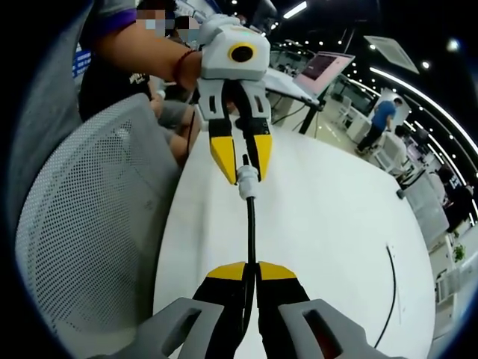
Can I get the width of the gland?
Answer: 1.9 cm
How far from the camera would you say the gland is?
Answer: 15.3 cm
